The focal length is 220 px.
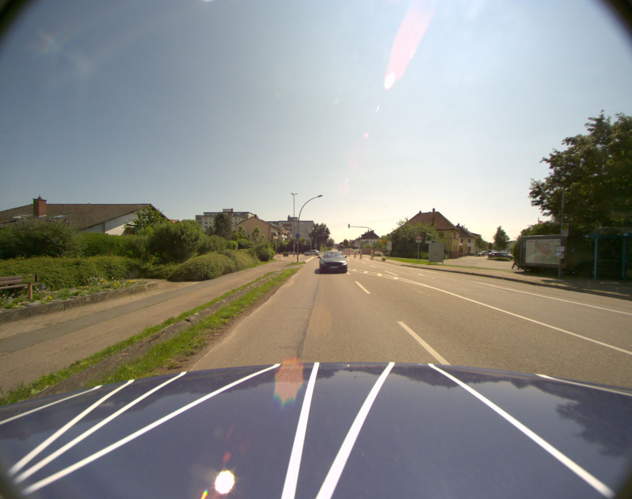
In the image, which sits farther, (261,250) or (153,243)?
(261,250)

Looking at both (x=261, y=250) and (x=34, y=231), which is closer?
(x=34, y=231)

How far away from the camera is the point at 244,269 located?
18310 mm

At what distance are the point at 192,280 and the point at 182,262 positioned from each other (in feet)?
8.23

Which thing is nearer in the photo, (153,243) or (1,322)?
(1,322)

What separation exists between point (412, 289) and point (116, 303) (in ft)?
36.5

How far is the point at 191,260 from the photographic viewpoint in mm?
13620

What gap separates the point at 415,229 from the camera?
4731 centimetres

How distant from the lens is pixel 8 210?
2608cm

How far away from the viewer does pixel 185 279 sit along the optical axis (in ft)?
40.1

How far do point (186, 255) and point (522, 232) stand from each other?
24.0 meters

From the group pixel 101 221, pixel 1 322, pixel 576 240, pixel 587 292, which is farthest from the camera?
pixel 101 221

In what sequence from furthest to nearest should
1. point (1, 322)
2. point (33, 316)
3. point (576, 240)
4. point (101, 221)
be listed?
point (101, 221)
point (576, 240)
point (33, 316)
point (1, 322)

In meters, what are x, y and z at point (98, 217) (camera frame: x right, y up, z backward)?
(-22.54, 3.51, -22.91)

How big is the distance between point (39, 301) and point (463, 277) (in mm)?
19503

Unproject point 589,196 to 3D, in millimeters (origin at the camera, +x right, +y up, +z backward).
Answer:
(14808, 3027, -12076)

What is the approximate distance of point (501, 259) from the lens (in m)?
42.0

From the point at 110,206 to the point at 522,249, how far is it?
41.6 meters

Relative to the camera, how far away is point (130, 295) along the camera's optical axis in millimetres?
8598

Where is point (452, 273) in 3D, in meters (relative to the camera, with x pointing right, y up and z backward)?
(10.45, -1.62, -17.11)

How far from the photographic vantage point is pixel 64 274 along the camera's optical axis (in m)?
10.2

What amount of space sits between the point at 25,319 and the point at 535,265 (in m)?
23.8

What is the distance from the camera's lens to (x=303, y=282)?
37.8ft
